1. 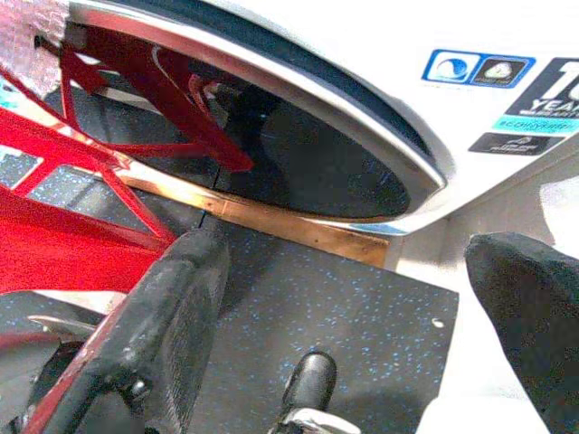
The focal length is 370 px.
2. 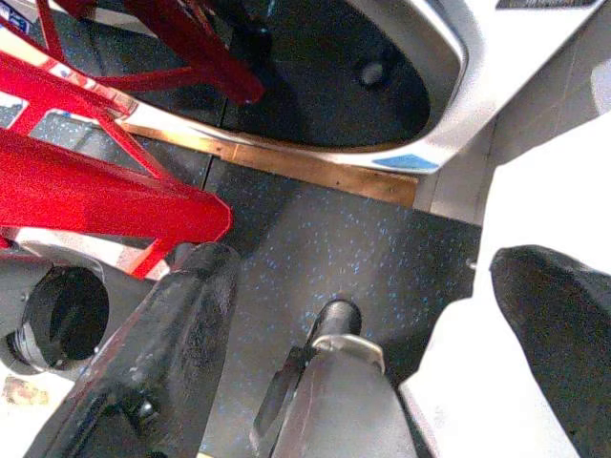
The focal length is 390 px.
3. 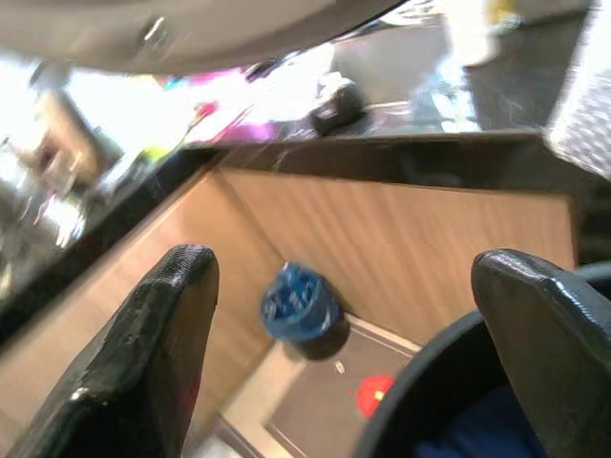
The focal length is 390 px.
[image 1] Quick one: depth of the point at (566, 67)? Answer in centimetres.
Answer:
About 17.1cm.
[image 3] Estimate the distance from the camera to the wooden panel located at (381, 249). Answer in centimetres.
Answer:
About 81.7cm.
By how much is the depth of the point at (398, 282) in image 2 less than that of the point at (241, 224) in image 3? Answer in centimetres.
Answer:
52.9cm.
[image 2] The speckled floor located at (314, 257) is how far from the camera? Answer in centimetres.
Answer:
About 62.6cm.
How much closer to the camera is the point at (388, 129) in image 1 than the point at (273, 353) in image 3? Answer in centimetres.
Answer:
119.0cm.
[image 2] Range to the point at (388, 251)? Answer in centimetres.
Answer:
About 60.7cm.
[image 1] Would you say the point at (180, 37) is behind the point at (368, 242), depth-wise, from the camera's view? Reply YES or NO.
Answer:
NO.
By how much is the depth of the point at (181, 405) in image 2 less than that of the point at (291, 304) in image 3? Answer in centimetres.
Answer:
112.2cm.
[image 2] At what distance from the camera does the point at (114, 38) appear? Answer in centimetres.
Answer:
About 56.3cm.
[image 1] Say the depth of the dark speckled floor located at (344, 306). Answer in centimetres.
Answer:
About 63.5cm.
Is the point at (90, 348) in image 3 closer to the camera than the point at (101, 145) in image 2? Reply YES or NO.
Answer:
YES.
